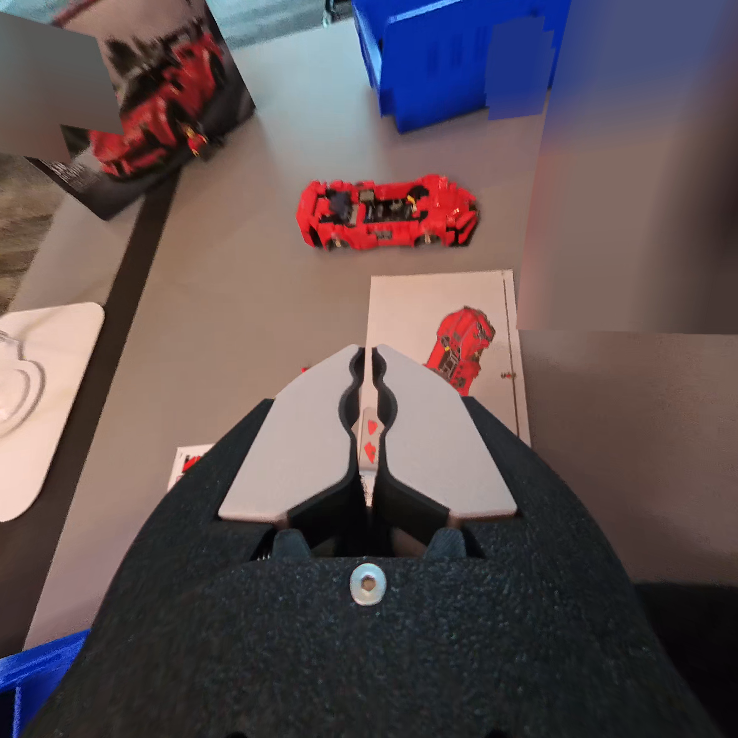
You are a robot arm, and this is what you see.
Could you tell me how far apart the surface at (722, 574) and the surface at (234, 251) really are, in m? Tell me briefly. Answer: The 3D distance between the surface at (722, 574) and the surface at (234, 251) comes to 0.465 m.
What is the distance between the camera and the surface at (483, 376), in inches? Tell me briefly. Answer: The surface at (483, 376) has a depth from the camera of 9.6 in.
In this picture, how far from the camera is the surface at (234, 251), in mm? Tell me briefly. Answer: The camera sees the surface at (234, 251) at a depth of 349 mm.
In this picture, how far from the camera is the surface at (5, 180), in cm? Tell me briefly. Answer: From the lens, the surface at (5, 180) is about 192.0 cm away.
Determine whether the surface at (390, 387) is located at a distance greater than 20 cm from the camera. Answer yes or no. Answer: No.
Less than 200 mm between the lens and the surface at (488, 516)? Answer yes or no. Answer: Yes.
